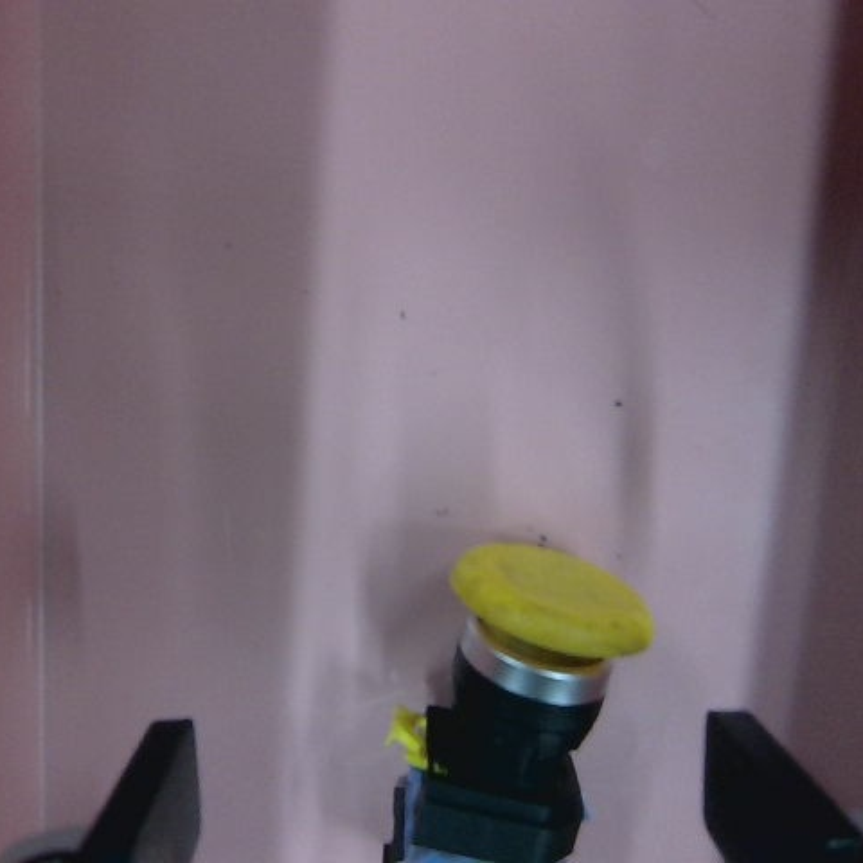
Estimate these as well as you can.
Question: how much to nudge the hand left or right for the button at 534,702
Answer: 1.6cm right

